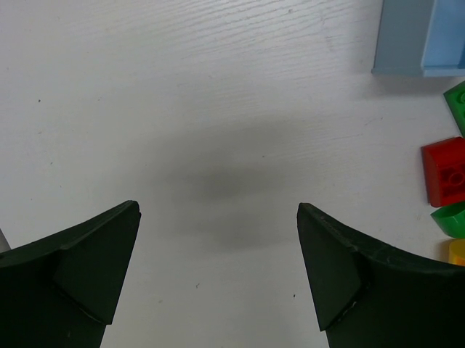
For the red lego at (443, 156) and the light blue bin at (422, 32), which is farther from the gripper's fingertips? The red lego.
To drag the green brick at (454, 96) across to the red lego at (443, 156), does it go up or down in the image? Down.
If the gripper moves 30 centimeters forward, will its fingertips overshoot the green brick at (454, 96)? Yes.
which direction does the green brick at (454, 96) have to move sideways to be centered in the pic? Left.
